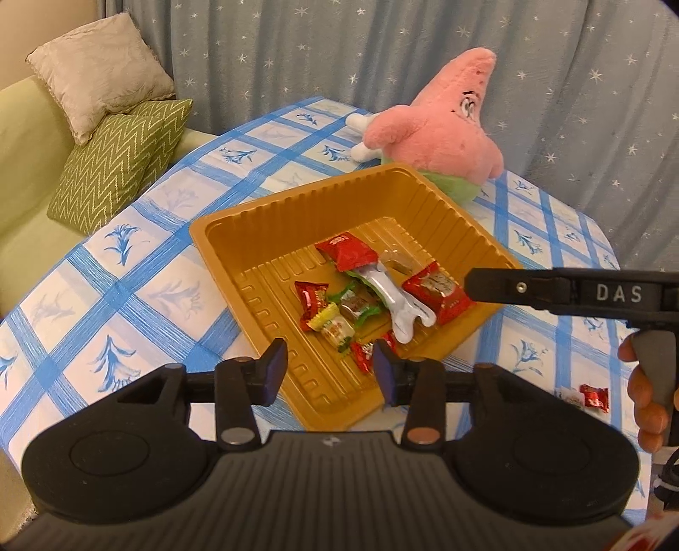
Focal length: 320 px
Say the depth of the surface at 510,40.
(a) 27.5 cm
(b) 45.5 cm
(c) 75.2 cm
b
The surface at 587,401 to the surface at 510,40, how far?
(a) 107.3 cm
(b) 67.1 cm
b
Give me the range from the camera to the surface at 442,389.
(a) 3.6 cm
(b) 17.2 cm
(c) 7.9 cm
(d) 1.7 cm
c
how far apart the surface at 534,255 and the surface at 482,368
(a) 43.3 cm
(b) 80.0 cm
a
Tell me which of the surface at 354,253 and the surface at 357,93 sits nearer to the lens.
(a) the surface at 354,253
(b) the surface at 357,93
a
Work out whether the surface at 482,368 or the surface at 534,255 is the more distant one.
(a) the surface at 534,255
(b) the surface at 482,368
a
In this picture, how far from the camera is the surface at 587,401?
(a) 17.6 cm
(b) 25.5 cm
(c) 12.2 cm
b
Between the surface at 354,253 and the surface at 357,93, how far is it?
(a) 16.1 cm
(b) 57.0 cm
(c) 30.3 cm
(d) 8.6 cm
b
